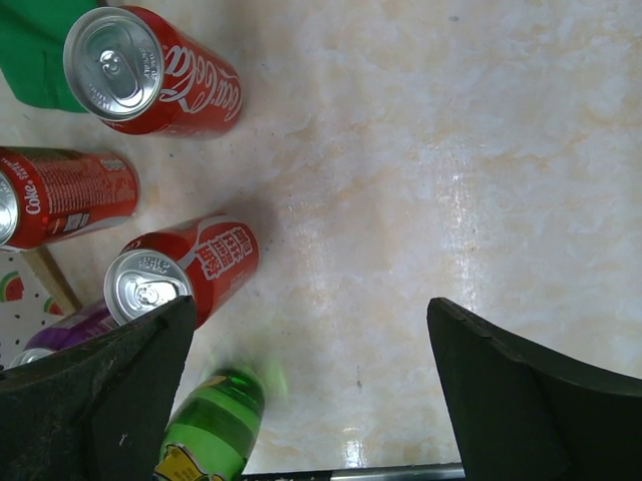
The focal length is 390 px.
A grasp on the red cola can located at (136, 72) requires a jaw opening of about 6 centimetres.
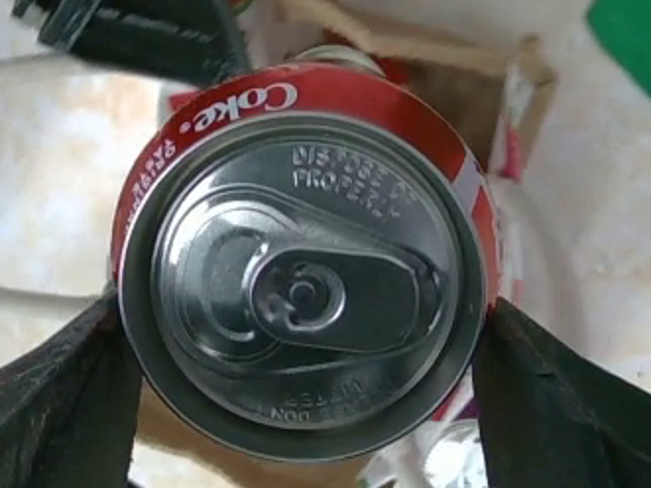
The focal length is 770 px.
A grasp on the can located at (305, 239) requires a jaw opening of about 6 centimetres.
